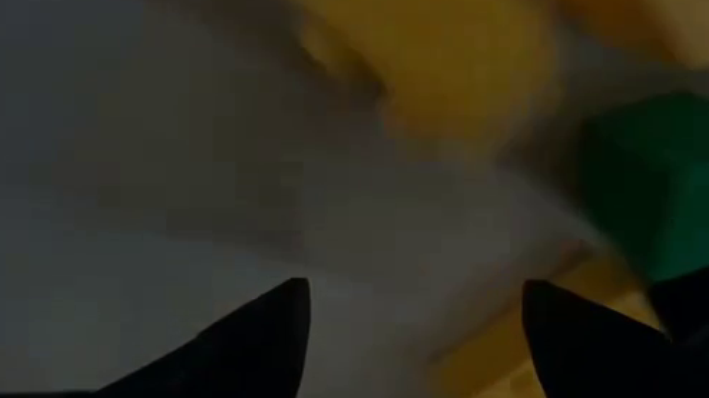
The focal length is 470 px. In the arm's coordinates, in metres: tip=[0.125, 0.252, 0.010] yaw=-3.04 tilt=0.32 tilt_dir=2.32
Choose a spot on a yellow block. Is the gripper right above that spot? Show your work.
Yellow block: pixel (676, 6)
Spot straight below the gripper: (402, 241)
Offset right in the image ≈ 0.037 m
Offset up in the image ≈ 0.063 m
Image right, in the arm's axes = (cos(yaw), sin(yaw)) = (cos(-3.04), sin(-3.04)) = (-0.995, -0.101)
Image up, in the arm's axes = (-sin(yaw), cos(yaw)) = (0.101, -0.995)
Move = offset right × image right + offset up × image up = 0.037 × (-0.995, -0.101) + 0.063 × (0.101, -0.995) = (-0.030, -0.066) m
Target = tip + move = (0.125, 0.252) + (-0.030, -0.066) = (0.095, 0.186) m
Length of the move = √((-0.030)² + (-0.066)²) = 0.072 m
Lined up (within 0.02 m)? 0.072 ≥ 0.02, so no
